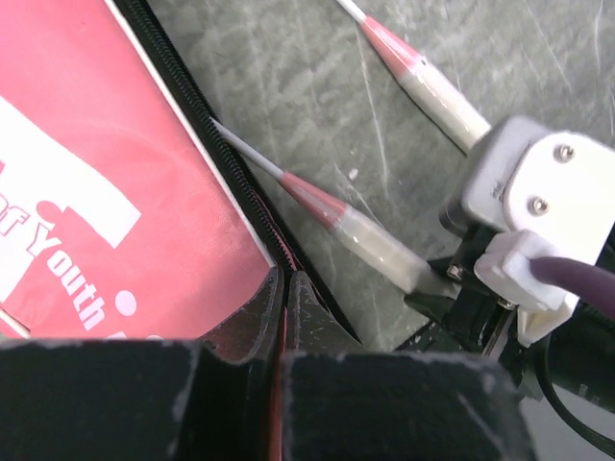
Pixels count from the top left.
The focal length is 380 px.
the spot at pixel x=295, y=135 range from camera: 26 centimeters.
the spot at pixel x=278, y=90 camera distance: 25 centimeters.
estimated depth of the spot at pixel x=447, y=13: 28 centimeters.
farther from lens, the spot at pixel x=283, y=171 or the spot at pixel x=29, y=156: The spot at pixel x=283, y=171.
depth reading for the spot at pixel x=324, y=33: 26 centimeters.
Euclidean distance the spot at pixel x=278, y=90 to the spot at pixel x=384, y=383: 25 centimeters.
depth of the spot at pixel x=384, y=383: 3 centimeters.
